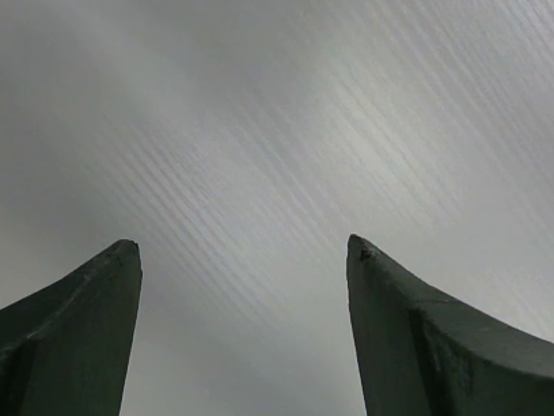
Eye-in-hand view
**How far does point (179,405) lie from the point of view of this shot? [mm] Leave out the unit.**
272

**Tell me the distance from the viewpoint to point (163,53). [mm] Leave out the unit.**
197

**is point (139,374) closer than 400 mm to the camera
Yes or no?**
Yes

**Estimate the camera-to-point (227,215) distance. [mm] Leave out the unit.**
228

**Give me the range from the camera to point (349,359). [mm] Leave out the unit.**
265

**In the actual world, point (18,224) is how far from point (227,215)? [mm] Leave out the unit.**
92

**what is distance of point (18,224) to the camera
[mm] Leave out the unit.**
224

